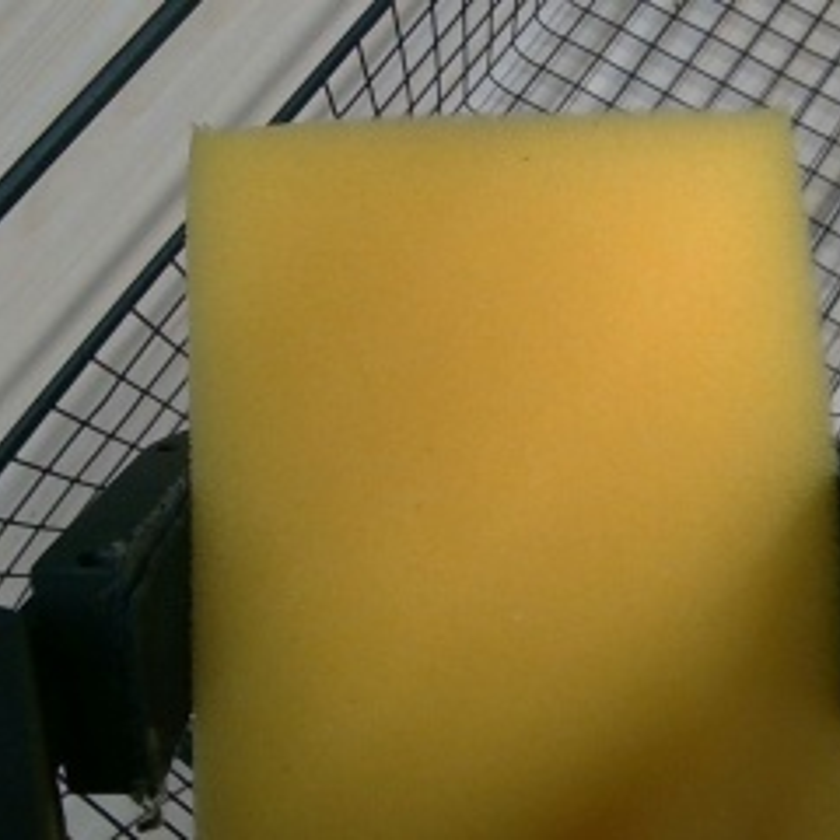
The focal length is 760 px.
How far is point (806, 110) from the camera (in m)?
0.236
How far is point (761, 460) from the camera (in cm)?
7.7
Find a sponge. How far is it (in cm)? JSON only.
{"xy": [495, 474], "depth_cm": 7.6}
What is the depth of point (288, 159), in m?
0.077
